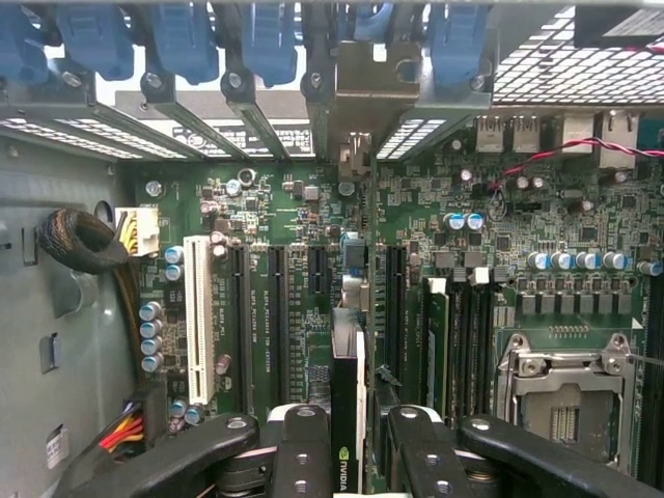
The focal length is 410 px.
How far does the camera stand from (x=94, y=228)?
170mm

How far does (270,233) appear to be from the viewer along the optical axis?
0.704 ft

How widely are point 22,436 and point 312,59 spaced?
16.2 cm

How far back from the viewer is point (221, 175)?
8.33 inches

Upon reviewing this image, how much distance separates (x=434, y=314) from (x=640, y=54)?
0.427 feet

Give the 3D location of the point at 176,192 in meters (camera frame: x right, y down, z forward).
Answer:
(-0.080, -0.032, 0.212)

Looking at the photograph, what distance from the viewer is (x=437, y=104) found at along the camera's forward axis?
0.10 metres

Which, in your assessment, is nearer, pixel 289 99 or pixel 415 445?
pixel 415 445

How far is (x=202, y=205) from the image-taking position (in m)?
0.21

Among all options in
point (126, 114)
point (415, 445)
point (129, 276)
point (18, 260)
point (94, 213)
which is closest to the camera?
point (415, 445)

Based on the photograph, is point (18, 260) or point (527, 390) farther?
point (527, 390)

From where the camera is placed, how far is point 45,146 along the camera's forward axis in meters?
0.15

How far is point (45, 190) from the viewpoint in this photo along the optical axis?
155 mm

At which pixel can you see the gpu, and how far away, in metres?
(344, 363), 0.122 metres

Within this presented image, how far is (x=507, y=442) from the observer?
9.0cm

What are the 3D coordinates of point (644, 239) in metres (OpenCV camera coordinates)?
(0.168, -0.008, 0.216)

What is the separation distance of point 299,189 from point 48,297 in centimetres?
12.0

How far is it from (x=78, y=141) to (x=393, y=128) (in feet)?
0.38
